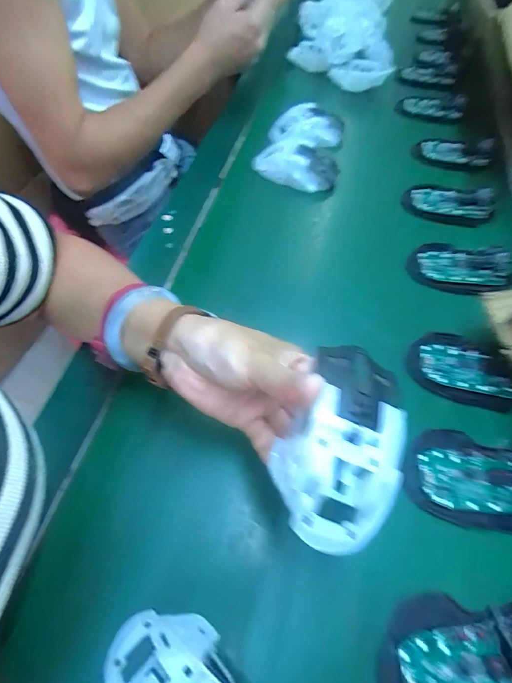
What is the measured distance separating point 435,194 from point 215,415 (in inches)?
17.46

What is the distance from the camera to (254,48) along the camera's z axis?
0.498 meters

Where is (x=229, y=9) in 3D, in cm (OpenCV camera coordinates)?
(-3.6, -44.8, 48.8)

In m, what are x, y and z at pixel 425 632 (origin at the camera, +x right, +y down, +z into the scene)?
(0.113, 0.193, 0.233)

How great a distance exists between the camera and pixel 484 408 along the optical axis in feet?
1.069

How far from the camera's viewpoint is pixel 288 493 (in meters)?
0.185

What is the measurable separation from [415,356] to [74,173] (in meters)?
0.491

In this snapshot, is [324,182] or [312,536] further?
[324,182]

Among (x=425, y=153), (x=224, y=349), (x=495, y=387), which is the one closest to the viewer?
(x=224, y=349)

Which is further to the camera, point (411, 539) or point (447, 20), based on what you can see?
point (447, 20)

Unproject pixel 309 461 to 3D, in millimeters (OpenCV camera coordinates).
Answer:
(27, 61, 181)

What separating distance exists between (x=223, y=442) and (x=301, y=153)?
0.391m

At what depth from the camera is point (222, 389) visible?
231 mm

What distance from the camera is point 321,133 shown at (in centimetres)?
51.9

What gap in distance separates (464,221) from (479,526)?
1.234 ft

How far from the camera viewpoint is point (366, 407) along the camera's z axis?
188 millimetres

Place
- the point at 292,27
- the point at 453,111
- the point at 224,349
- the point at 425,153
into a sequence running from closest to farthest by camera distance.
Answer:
the point at 224,349 → the point at 425,153 → the point at 453,111 → the point at 292,27

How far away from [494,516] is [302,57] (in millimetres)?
843

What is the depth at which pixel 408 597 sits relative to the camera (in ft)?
0.821

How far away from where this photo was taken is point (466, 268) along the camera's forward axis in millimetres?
416

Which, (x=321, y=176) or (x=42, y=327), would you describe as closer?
(x=321, y=176)

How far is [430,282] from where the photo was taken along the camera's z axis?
41.1 cm

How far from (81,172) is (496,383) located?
1.819ft
